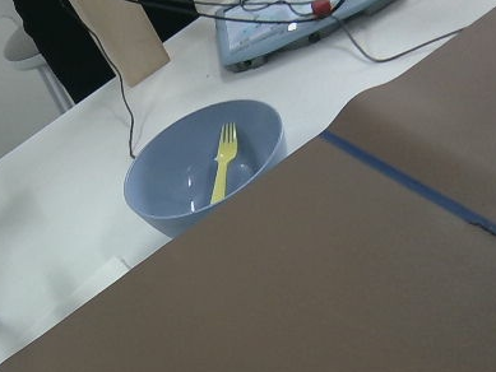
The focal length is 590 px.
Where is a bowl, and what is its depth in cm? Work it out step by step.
Position in the image: (170, 176)
Endpoints: (133, 209), (273, 109)
Apparent size = √((273 − 133)² + (209 − 109)²) = 172 px
True size ≈ 18.0 cm
Distance = focal length × true size ÷ apparent size = 590 × 18.0 ÷ 172 = 61.7 cm
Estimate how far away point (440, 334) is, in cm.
38.6
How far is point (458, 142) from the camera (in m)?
0.455
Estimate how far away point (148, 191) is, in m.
0.657
